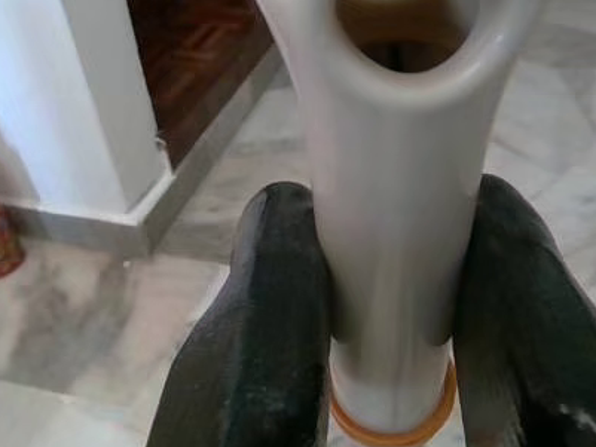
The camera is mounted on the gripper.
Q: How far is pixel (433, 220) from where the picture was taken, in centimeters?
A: 7.1 cm.
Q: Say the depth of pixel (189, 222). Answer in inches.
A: 48.6 in.
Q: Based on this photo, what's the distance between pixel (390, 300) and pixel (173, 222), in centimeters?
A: 117.6 cm.
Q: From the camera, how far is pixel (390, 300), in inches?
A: 3.2 in.
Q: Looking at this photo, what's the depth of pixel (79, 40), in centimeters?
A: 89.6 cm.
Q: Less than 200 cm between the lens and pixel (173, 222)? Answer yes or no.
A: Yes.
